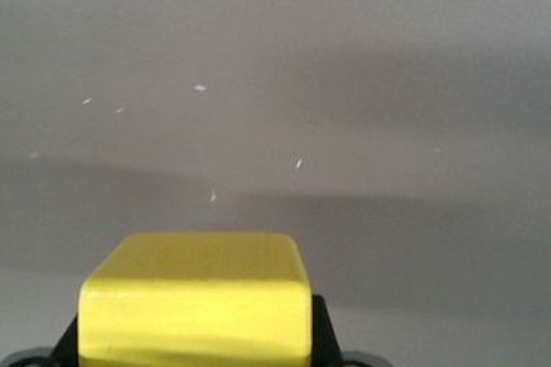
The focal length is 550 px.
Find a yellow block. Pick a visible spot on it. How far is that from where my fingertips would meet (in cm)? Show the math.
Where the fingertips would meet: at (209, 324), depth ≈ 16.4 cm
Yellow block: at (196, 320), depth ≈ 11.6 cm
Ahead = object depth − fingertip depth = 11.6 − 16.4 = -4.8 cm
Right of the fingertips ≈ 0.0 cm
Down from the fingertips ≈ -1.8 cm
Total distance = √(ahead² + right² + down²) = √((-4.8)² + 0.0² + (-1.8)²) = 5.1 cm
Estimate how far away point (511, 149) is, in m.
0.211
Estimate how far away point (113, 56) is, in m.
0.214
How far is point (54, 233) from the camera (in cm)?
24.2
